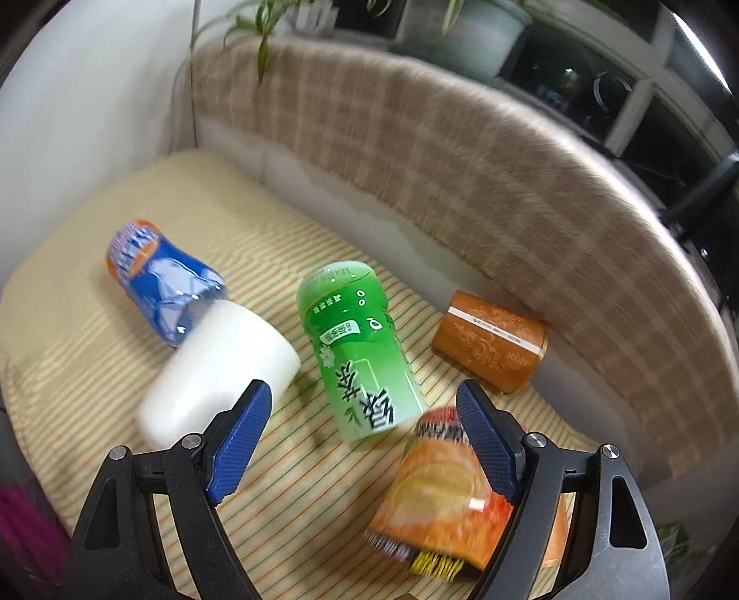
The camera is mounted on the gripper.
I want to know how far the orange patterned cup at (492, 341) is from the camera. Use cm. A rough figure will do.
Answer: Around 20 cm
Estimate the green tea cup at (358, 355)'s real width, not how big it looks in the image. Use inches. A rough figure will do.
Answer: Around 2 in
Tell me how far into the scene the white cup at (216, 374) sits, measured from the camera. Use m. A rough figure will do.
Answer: Around 0.13 m
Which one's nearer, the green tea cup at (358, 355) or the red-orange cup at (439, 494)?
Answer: The red-orange cup
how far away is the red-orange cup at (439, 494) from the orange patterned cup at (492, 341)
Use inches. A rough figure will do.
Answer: Around 5 in
